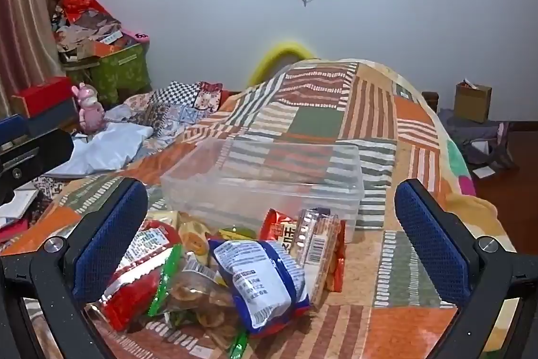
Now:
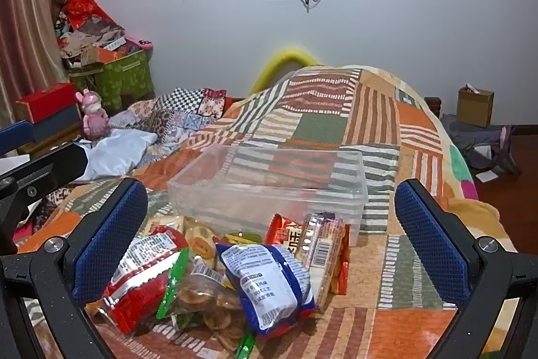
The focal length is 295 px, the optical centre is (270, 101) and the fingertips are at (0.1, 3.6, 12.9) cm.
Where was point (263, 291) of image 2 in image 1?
[256, 289]
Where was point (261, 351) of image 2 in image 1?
[255, 349]
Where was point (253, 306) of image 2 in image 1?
[246, 304]
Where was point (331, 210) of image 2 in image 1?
[327, 205]
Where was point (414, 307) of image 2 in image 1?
[411, 305]
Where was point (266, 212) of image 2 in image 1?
[261, 207]
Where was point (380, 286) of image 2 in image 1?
[376, 283]
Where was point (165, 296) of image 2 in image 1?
[157, 293]
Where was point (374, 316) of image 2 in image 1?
[370, 314]
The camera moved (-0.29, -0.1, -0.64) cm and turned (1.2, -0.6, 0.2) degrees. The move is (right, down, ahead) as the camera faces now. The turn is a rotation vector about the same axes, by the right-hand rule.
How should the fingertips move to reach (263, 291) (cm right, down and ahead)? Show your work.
In image 1: (256, 289)
Lens distortion: too large to triangulate
Depth: about 20.1 cm
Right of the camera: about -0.6 cm
Down from the camera: about 15.3 cm
From the fingertips = (right, down, depth) - fingertips = (-0.6, 15.3, 20.1) - (0.1, 3.6, 12.9) = (-0.7, 11.7, 7.2) cm
Would closing now pinch that exact spot? no
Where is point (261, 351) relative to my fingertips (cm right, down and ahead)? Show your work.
In image 1: (255, 349)
Lens distortion: too large to triangulate
Depth: about 18.9 cm
Right of the camera: about -0.8 cm
Down from the camera: about 22.0 cm
From the fingertips = (right, down, depth) - fingertips = (-0.8, 22.0, 18.9) - (0.1, 3.6, 12.9) = (-0.9, 18.4, 6.0) cm
Would closing now pinch that exact spot? no
